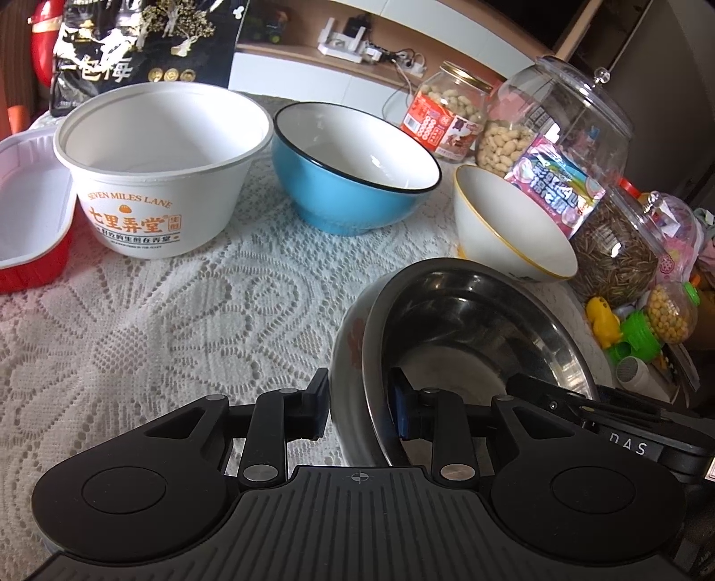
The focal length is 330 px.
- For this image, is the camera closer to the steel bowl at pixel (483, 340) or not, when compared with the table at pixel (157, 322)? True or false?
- false
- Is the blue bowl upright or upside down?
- The blue bowl is upright, with its open side facing up.
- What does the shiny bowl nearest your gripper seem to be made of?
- Polished metal, probably stainless steel.
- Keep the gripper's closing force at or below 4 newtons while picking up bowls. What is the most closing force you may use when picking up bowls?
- I may use at most 4 newtons of closing force.
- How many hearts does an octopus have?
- An octopus has three hearts.
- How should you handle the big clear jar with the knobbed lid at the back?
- I should hold it firmly and move it slowly, because it may be breakable and its lid could come off.
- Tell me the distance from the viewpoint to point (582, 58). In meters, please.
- 1.416 m
